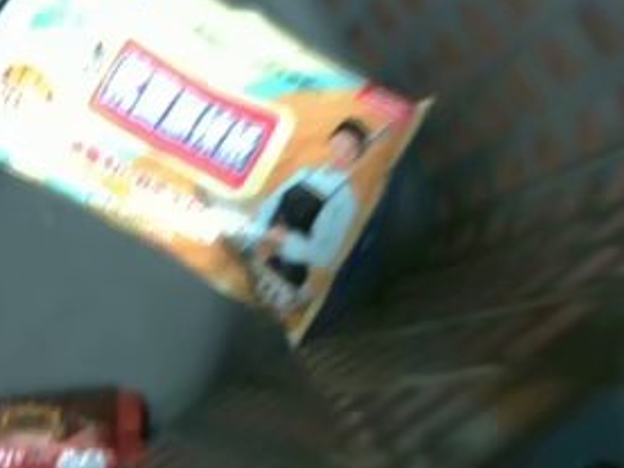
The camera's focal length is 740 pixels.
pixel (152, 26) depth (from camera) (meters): 0.348
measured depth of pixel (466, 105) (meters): 0.366
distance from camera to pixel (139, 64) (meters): 0.344
